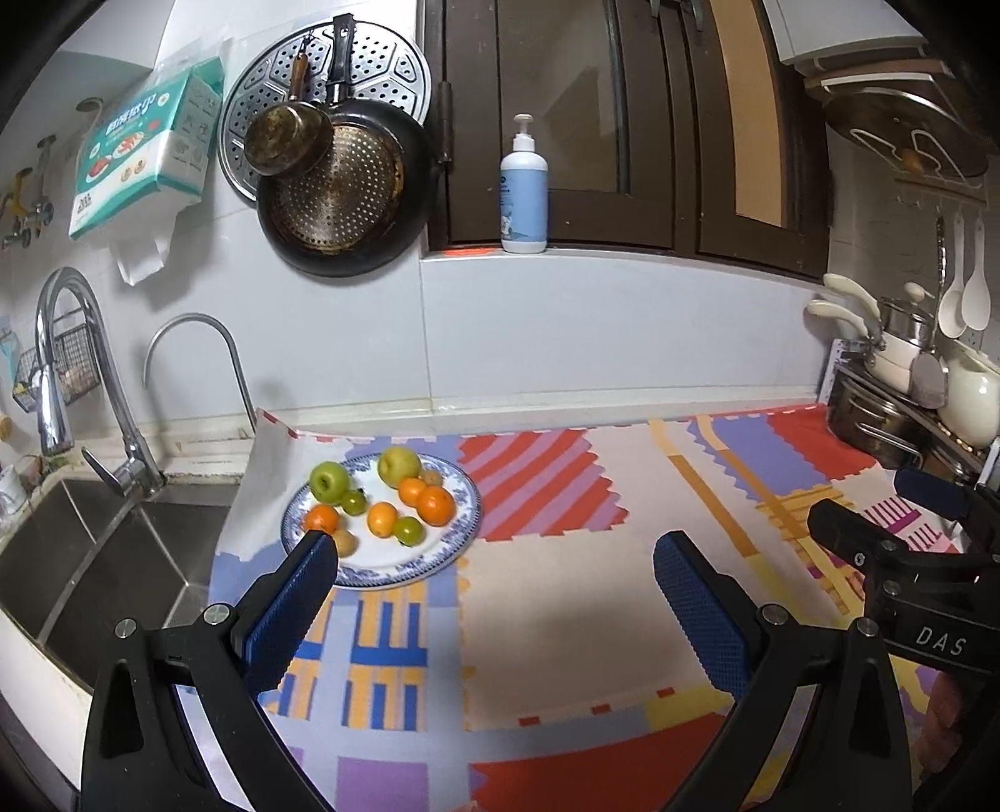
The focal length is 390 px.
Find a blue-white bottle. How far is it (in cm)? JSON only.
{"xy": [522, 170], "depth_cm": 38.5}
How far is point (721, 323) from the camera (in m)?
0.491
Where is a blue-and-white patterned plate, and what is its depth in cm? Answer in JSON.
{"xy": [380, 562], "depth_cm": 33.3}
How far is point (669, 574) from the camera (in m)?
0.096
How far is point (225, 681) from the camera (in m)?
0.043
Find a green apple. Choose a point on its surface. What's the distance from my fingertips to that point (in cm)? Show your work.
Where the fingertips would meet: at (495, 524), depth ≈ 13.1 cm
Green apple: at (397, 463), depth ≈ 41.3 cm
Ahead = object depth - fingertip depth = 41.3 - 13.1 = 28.2 cm
Right of the fingertips ≈ -10.8 cm
Down from the fingertips ≈ 0.8 cm
Straight-line distance = sqrt(ahead^2 + right^2 + down^2) = sqrt(28.2^2 + (-10.8)^2 + 0.8^2) = 30.2 cm
